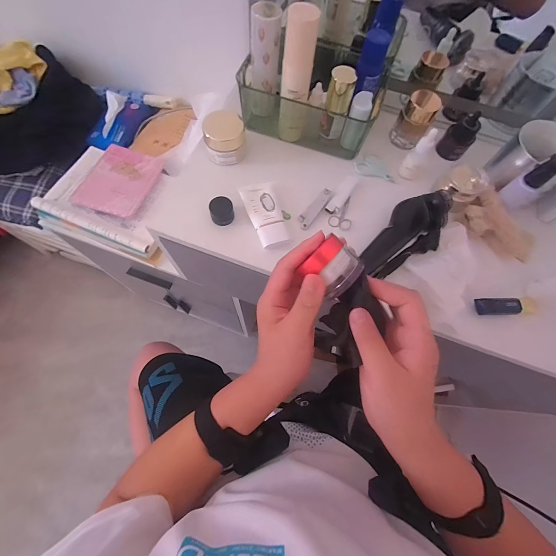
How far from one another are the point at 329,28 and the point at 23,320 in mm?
1372

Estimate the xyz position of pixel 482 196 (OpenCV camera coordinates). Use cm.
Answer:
(30.8, -12.2, 41.5)

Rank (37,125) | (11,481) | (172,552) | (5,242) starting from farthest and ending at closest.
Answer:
(5,242)
(11,481)
(37,125)
(172,552)

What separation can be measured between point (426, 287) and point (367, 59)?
334 millimetres

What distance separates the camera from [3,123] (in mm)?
620

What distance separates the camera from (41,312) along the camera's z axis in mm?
1098

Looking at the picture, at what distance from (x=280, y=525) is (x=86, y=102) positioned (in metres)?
0.937

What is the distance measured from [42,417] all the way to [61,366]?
0.177 metres

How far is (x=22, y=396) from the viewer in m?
1.019

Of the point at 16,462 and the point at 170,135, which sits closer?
the point at 170,135

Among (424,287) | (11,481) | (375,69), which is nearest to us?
(424,287)

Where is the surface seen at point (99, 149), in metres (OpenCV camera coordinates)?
(-0.411, -0.296, 0.636)

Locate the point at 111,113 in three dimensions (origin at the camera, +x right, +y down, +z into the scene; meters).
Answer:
(-0.392, -0.386, 0.649)

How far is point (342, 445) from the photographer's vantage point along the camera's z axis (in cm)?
34.1

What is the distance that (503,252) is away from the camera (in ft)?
1.340

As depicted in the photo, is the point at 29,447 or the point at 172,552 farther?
the point at 29,447

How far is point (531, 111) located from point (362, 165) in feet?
1.005

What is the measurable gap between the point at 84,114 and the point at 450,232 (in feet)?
2.831

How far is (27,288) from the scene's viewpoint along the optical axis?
1089 mm

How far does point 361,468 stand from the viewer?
31.5 centimetres

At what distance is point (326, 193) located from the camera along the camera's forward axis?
1.393 ft

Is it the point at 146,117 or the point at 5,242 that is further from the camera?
the point at 5,242

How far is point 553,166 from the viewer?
349 mm
